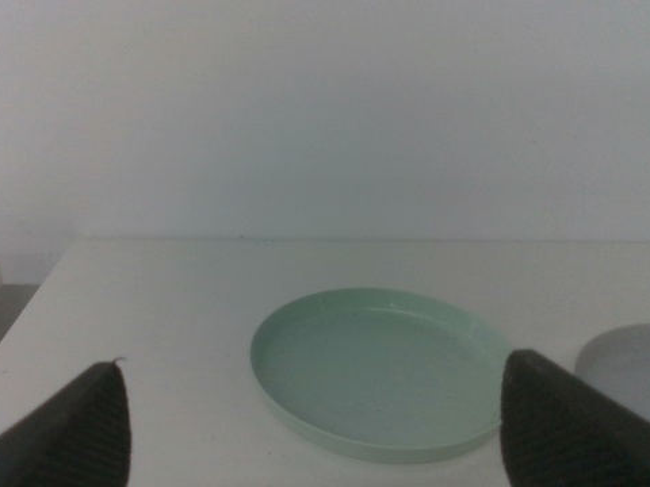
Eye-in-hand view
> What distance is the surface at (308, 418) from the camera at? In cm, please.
The camera is 39 centimetres from the surface at (308, 418).
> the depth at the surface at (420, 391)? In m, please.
0.42 metres, roughly.
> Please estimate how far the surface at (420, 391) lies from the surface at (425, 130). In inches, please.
Just about 11 inches.
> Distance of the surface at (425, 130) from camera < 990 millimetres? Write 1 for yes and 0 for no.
1
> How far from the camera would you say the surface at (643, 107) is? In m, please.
The depth is 0.61 metres.
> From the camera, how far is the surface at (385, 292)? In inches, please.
20 inches or so.
